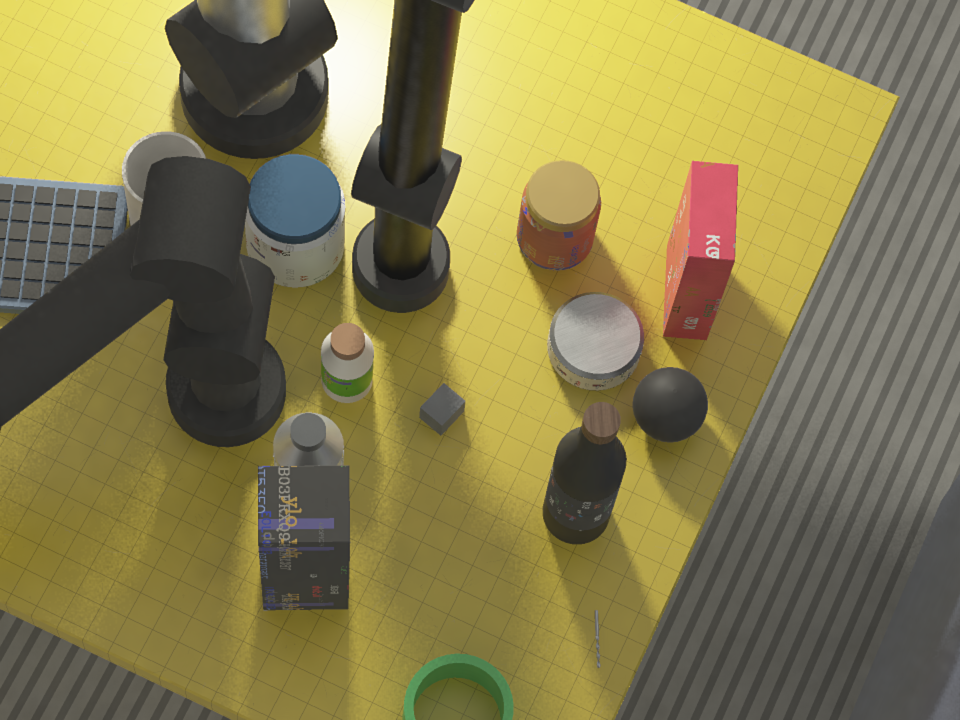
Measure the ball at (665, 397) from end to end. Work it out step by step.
Actual size ≈ 6.6 cm
Opposite edges: (649, 373), (691, 435)
Size in pixels = √((691 - 649)² + (435 - 373)²) = 75 px
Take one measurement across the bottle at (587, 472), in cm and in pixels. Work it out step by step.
Actual size ≈ 5.8 cm
Opposite edges: (553, 464), (621, 481)
Size in pixels = √((621 - 553)² + (481 - 464)²) = 70 px
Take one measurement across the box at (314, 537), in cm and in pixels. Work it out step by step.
Actual size ≈ 7.2 cm
Opposite edges: (258, 537), (349, 537)
Size in pixels = 349 - 258 = 91 px
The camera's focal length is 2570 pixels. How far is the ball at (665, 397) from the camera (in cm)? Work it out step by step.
Distance = focal length · actual size / size in pixels = 2570 · 6.6 / 75 = 226.2 cm
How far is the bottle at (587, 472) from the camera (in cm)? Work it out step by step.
Distance = focal length · actual size / size in pixels = 2570 · 5.8 / 70 = 212.9 cm
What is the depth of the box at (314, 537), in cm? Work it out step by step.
Distance = focal length · actual size / size in pixels = 2570 · 7.2 / 91 = 203.3 cm
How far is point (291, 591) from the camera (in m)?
2.17
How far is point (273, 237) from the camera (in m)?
2.25
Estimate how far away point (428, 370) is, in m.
2.31
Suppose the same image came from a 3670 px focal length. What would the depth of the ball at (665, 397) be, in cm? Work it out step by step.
Distance = focal length · actual size / size in pixels = 3670 · 6.6 / 75 = 323.0 cm
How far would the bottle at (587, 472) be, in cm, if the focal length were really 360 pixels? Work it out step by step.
Distance = focal length · actual size / size in pixels = 360 · 5.8 / 70 = 29.8 cm
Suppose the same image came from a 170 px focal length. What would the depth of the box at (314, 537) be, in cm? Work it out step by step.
Distance = focal length · actual size / size in pixels = 170 · 7.2 / 91 = 13.5 cm
